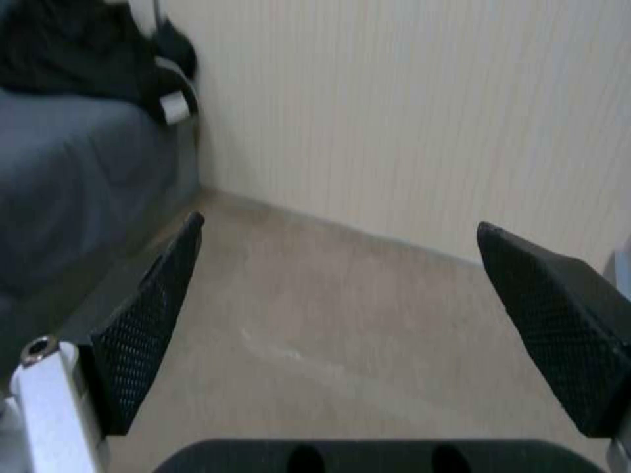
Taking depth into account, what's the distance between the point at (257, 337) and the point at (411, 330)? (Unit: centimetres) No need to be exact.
35 centimetres
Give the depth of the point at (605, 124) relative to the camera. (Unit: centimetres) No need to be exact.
72 centimetres
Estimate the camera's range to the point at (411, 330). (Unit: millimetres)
739 millimetres
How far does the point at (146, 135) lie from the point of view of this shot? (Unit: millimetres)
794 millimetres
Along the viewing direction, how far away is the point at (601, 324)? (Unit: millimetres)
74 millimetres
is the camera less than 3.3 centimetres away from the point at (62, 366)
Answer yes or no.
No
